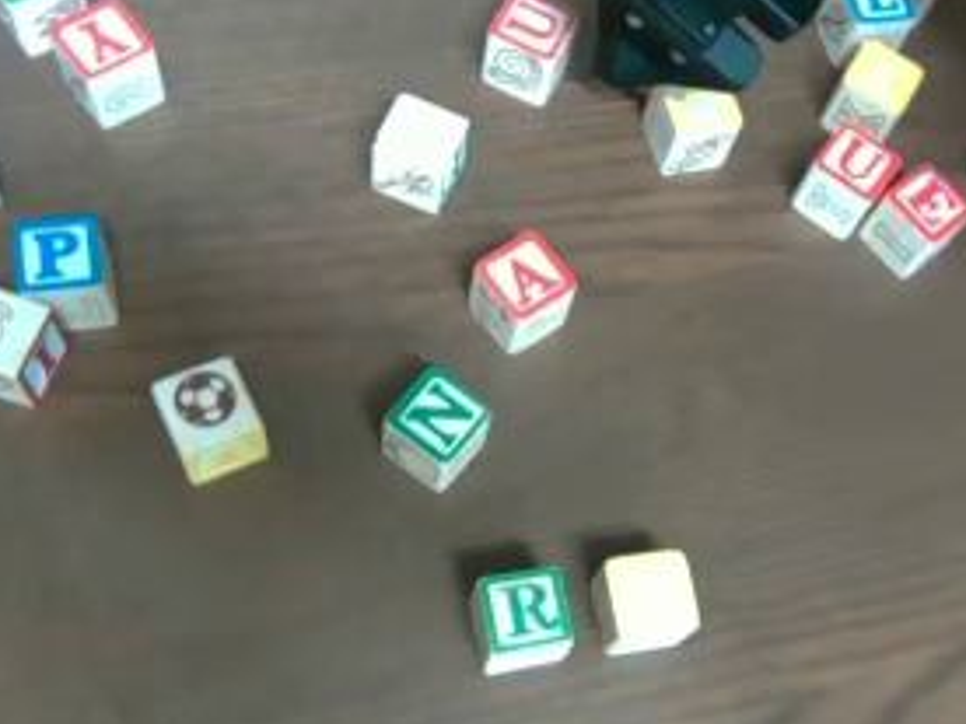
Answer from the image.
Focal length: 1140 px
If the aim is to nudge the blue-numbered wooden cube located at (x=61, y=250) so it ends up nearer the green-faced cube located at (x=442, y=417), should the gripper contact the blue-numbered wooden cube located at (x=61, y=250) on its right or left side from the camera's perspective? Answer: Left.
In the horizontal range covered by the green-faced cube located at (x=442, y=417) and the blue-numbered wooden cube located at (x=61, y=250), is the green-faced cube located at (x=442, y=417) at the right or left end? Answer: Right.
